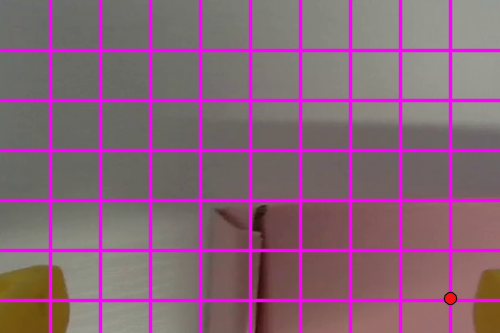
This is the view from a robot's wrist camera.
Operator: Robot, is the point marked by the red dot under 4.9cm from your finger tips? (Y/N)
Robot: N
